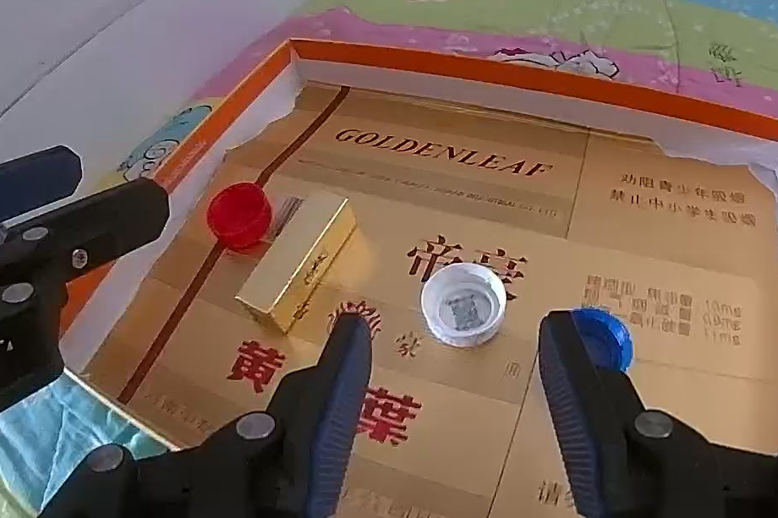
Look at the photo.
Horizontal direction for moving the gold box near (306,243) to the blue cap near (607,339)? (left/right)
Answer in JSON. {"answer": "right"}
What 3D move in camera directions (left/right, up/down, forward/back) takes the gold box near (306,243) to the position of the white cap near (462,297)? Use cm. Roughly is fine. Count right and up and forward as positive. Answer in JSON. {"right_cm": 6, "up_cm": -2, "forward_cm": -1}
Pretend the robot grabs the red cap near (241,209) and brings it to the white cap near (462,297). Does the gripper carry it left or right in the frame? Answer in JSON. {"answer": "right"}
